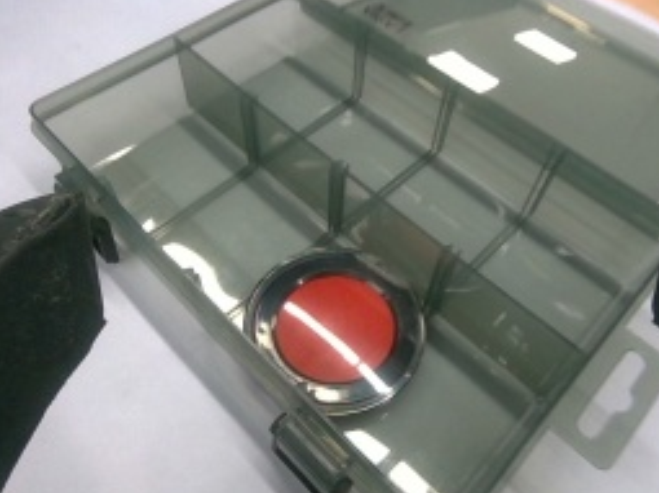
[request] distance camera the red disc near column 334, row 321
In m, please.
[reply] 0.193 metres
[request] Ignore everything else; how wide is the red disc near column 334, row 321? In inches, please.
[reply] 1.6 inches
